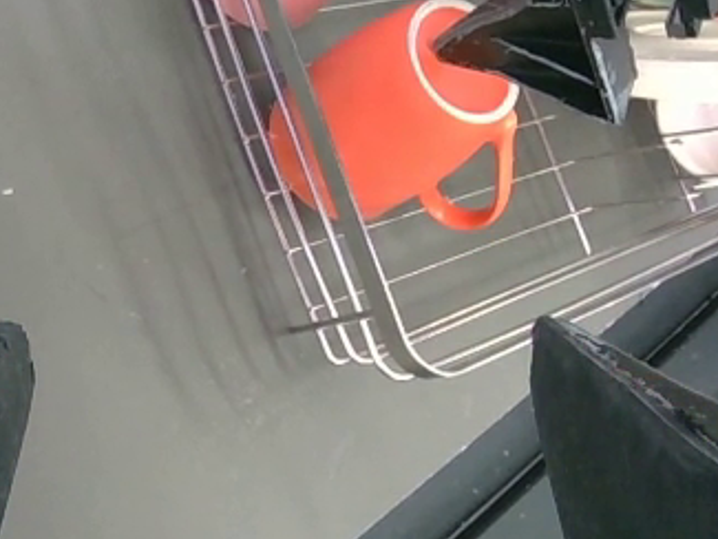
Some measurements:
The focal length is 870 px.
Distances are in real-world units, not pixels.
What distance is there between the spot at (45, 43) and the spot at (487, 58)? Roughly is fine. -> 211mm
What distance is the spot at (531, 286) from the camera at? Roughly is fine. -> 527mm
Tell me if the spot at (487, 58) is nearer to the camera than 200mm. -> no
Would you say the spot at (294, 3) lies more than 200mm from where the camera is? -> yes
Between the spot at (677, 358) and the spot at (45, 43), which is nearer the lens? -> the spot at (45, 43)
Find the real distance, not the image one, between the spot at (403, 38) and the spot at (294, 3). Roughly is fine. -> 87mm
